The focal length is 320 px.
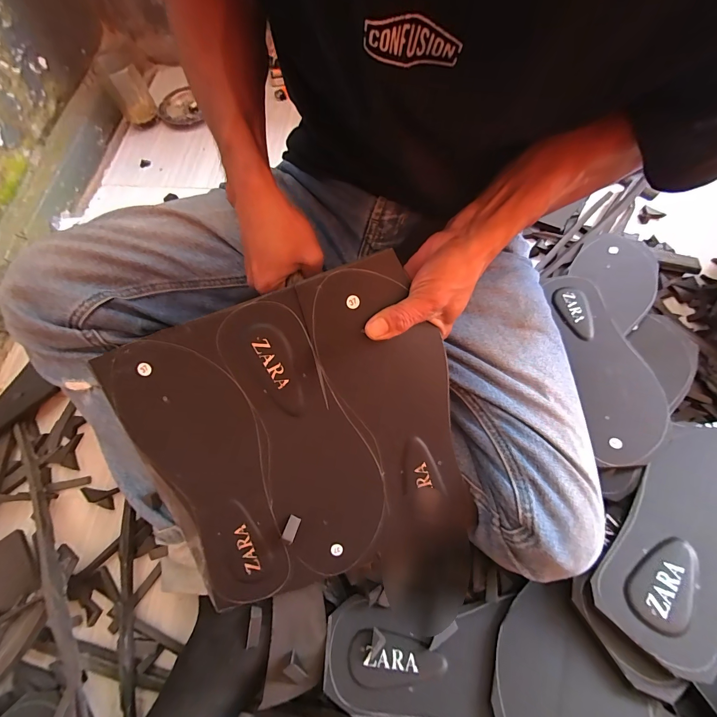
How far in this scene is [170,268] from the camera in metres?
0.329

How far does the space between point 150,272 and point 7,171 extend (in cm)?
44.7

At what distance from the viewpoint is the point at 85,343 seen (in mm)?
300

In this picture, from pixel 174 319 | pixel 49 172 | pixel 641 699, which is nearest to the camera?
pixel 641 699

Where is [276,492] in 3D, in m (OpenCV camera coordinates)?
(-0.072, 0.118, 0.285)

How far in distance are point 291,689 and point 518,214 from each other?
43.3 cm

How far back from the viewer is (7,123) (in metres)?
0.510

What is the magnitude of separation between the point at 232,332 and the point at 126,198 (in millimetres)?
522

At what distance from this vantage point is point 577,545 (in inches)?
9.84

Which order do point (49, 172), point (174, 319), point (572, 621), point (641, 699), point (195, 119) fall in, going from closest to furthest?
1. point (641, 699)
2. point (572, 621)
3. point (174, 319)
4. point (49, 172)
5. point (195, 119)

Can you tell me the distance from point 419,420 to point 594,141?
0.260 metres

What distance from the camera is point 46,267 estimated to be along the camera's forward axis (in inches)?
11.35

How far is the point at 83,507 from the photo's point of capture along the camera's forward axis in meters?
0.395

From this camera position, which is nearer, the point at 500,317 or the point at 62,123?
the point at 500,317

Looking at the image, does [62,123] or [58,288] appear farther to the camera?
[62,123]

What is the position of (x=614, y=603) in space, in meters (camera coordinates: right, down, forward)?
(0.204, 0.196, 0.258)

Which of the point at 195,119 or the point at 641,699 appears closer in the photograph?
the point at 641,699

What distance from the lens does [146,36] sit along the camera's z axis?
0.691m

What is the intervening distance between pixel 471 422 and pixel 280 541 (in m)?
0.205

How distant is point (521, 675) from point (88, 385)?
449mm

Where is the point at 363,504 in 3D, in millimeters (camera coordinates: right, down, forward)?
(4, 131, 291)

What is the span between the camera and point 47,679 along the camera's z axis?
1.069 ft

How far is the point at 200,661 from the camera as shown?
0.279m
